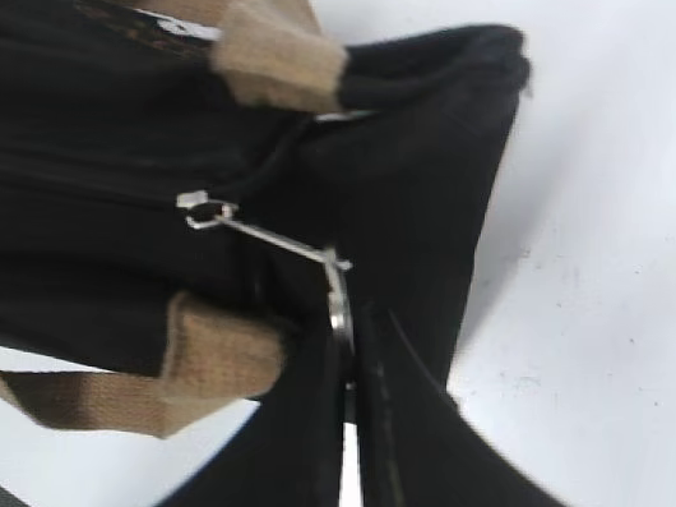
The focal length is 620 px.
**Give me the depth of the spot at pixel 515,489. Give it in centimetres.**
It's roughly 6.6 centimetres from the lens.

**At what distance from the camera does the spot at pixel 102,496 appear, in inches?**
Depth: 13.8 inches.

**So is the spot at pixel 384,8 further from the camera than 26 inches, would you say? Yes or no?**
No

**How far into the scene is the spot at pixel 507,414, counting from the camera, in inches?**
I'd say 11.6 inches.

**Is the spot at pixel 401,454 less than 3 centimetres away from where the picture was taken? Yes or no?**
No

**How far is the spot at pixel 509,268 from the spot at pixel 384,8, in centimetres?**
Around 14.1 centimetres.

